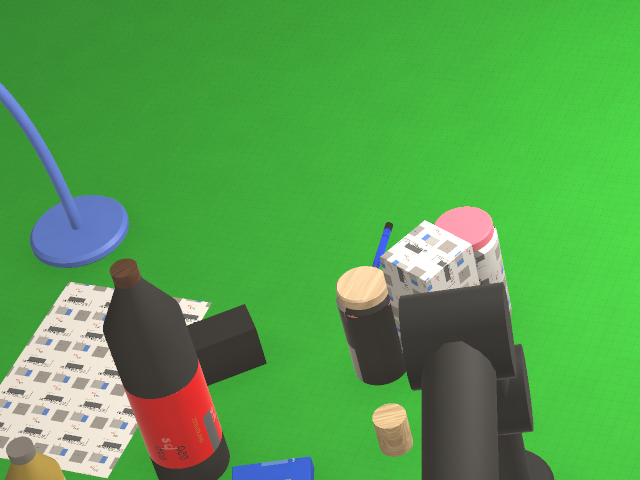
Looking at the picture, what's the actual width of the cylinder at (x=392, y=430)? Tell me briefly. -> Around 0.04 m across.
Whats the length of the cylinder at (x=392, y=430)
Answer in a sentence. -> I'd say 0.06 m.
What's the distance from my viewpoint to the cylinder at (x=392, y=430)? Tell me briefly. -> Looks like 2.25 m.
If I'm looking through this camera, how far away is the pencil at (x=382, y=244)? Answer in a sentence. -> It's 2.54 m away.
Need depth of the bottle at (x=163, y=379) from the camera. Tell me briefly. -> Depth: 2.19 m.
